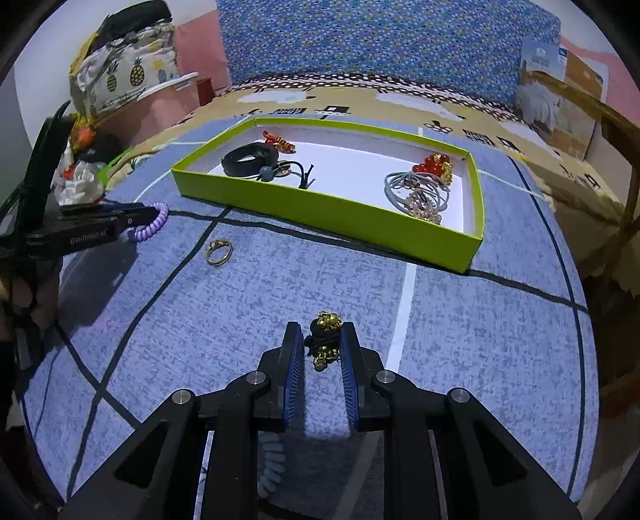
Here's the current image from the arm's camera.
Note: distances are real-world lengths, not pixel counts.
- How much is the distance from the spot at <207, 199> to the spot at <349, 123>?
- About 17.8 cm.
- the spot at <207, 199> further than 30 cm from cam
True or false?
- False.
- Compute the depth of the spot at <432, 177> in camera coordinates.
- About 20.0 cm.
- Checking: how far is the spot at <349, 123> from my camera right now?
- About 24.6 cm.
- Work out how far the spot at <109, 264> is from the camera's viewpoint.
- About 17.0 cm.
